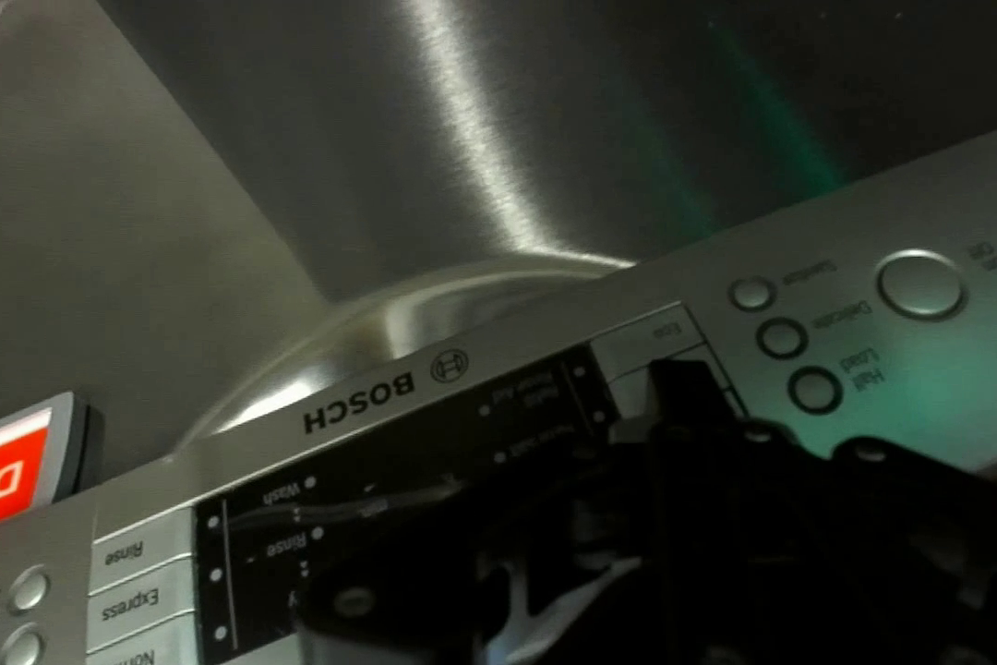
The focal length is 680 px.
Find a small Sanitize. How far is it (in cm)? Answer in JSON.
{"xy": [752, 293], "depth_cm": 19.1}
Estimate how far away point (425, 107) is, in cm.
33.2
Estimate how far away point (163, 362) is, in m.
0.256
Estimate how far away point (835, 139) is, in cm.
24.6
